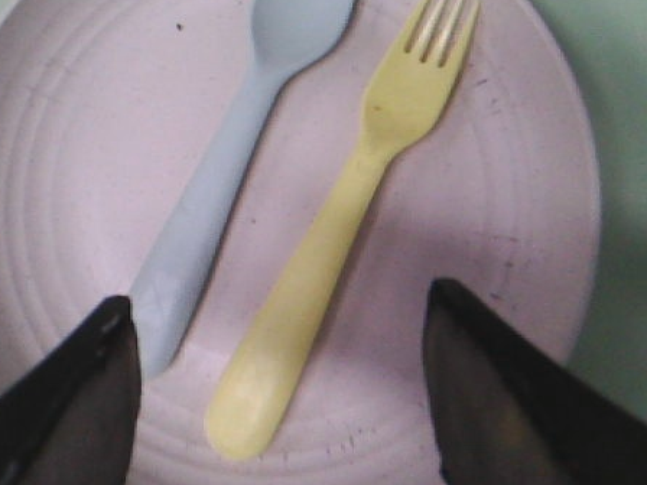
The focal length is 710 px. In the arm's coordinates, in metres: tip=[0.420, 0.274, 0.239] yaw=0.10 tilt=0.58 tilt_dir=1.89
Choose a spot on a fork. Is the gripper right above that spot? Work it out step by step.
Fork: at (335, 251)
Spot straight below the gripper: (340, 319)
Error right in the picture ≈ 0.000 m
Error up in the picture ≈ 0.020 m
Picture right, in the arm's axes = (cos(yaw), sin(yaw)) = (cos(0.10), sin(0.10)) = (0.995, 0.100)
Picture up, in the arm's axes = (-sin(yaw), cos(yaw)) = (-0.100, 0.995)
Move = error right * picture right + error up * picture up = 0.000 * (0.995, 0.100) + 0.020 * (-0.100, 0.995) = (-0.002, 0.020) m
New position = tip + move = (0.420, 0.274) + (-0.002, 0.020) = (0.418, 0.294) m
Length of the move = sqrt((-0.002)^2 + 0.020^2) = 0.02010 m
Lined up (within 0.02 m)? 0.02010 >= 0.02, so no
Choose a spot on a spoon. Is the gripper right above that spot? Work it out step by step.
Spoon: at (236, 149)
Spot straight below the gripper: (340, 319)
Error right in the picture ≈ -0.031 m
Error up in the picture ≈ 0.053 m
Picture right, in the arm's axes = (cos(yaw), sin(yaw)) = (cos(0.10), sin(0.10)) = (0.995, 0.100)
Picture up, in the arm's axes = (-sin(yaw), cos(yaw)) = (-0.100, 0.995)
Move = error right * picture right + error up * picture up = -0.031 * (0.995, 0.100) + 0.053 * (-0.100, 0.995) = (-0.036, 0.050) m
New position = tip + move = (0.420, 0.274) + (-0.036, 0.050) = (0.384, 0.324) m
Length of the move = sqrt((-0.036)^2 + 0.050^2) = 0.062 m
Lined up (within 0.02 m)? 0.062 >= 0.02, so no
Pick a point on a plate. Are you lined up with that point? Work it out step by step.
Plate: at (48, 179)
Spot straight below the gripper: (340, 319)
Error right in the picture ≈ -0.094 m
Error up in the picture ≈ 0.047 m
Picture right, in the arm's axes = (cos(yaw), sin(yaw)) = (cos(0.10), sin(0.10)) = (0.995, 0.100)
Picture up, in the arm's axes = (-sin(yaw), cos(yaw)) = (-0.100, 0.995)
Move = error right * picture right + error up * picture up = -0.094 * (0.995, 0.100) + 0.047 * (-0.100, 0.995) = (-0.098, 0.037) m
New position = tip + move = (0.420, 0.274) + (-0.098, 0.037) = (0.322, 0.311) m
Length of the move = sqrt((-0.098)^2 + 0.037^2) = 0.105 m
Lined up (within 0.02 m)? 0.105 >= 0.02, so no
